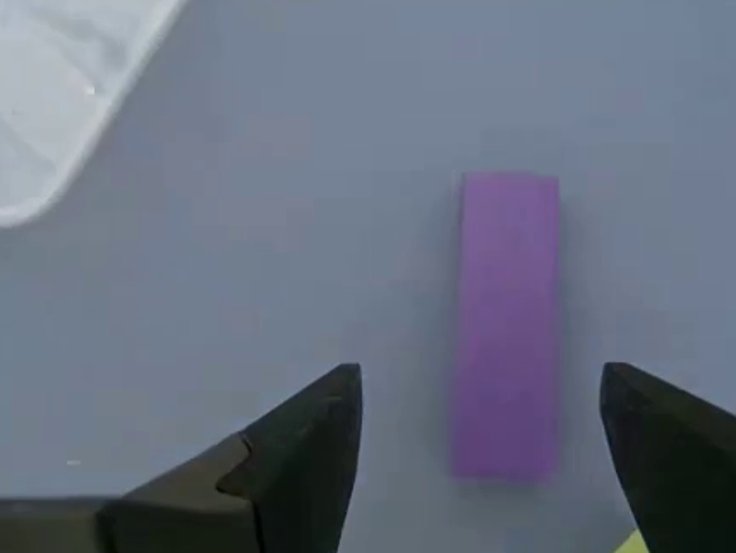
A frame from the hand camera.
Considering only width, is the purple block at column 505, row 373 narrow enough to pass between fingers opened to 4 centimetres? Yes or no? Answer: yes
Which horizontal direction must the purple block at column 505, row 373 itself travel to be centred in the picture? Answer: left
